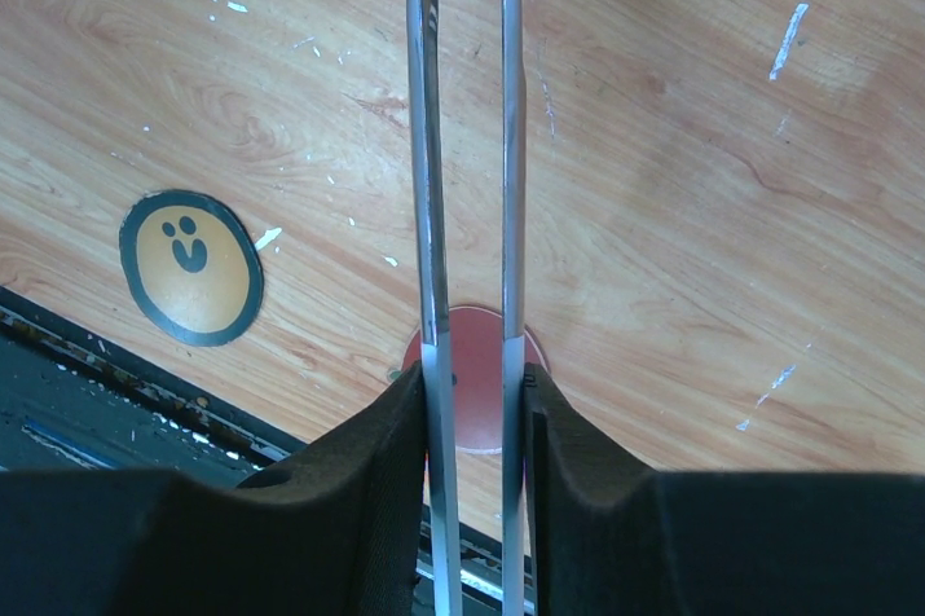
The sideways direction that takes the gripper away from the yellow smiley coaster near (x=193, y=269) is right.
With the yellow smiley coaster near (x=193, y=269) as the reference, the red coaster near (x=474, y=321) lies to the right in the picture.
